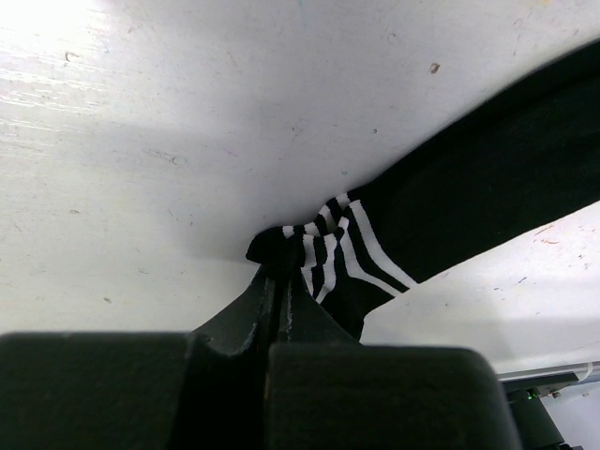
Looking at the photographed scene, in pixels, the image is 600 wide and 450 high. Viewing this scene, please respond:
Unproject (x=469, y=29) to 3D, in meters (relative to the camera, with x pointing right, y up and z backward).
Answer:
(0.043, 0.050, -0.092)

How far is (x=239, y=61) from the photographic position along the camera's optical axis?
0.09 m

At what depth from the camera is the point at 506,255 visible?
190 millimetres

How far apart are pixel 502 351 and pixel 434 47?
12.99 inches

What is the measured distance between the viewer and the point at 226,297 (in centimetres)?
16.4

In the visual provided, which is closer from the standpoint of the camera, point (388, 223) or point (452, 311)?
point (388, 223)

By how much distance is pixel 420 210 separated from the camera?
139 mm

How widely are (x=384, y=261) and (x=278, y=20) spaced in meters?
0.10

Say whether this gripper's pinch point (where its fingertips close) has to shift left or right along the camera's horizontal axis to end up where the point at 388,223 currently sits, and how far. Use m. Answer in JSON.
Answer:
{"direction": "right", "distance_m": 0.041}

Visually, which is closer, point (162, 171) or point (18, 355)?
point (18, 355)

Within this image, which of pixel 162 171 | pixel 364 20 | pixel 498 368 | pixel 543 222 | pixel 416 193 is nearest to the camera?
pixel 364 20

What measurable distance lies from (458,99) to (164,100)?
8.3 cm

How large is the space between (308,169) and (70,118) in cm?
6.6

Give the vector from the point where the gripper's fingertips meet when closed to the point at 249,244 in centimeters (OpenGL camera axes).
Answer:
(-1.3, 1.1, 1.0)

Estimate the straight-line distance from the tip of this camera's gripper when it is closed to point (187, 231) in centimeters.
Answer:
4.3

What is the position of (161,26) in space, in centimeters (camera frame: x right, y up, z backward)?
(-2.9, 4.3, -7.7)

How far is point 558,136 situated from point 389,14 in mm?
79

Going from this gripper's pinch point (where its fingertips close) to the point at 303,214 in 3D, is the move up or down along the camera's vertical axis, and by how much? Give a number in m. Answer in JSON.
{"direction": "up", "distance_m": 0.022}

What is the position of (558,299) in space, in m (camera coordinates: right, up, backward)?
(0.185, -0.051, -0.259)

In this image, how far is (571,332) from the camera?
1.095ft

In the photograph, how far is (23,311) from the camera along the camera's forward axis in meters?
0.14

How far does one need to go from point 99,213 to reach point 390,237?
105mm

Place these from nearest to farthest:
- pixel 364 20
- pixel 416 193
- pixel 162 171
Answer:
pixel 364 20 < pixel 162 171 < pixel 416 193

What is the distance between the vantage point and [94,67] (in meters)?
0.08

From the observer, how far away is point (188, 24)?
0.08 metres

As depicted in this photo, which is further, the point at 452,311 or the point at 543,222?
the point at 452,311

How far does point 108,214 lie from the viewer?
0.11 meters
